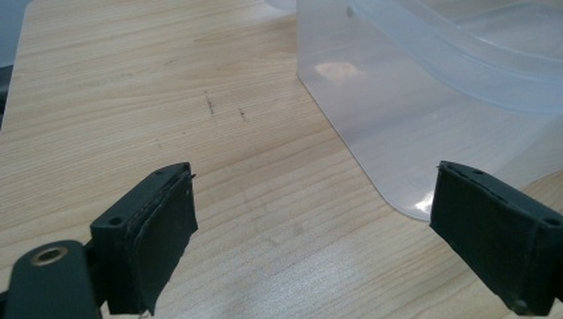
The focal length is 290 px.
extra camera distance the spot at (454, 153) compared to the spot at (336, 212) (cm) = 2.5
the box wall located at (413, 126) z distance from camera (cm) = 21.0
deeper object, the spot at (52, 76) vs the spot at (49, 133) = spot at (52, 76)
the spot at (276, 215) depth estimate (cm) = 16.8
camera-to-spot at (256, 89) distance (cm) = 23.7
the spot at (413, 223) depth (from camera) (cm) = 16.3
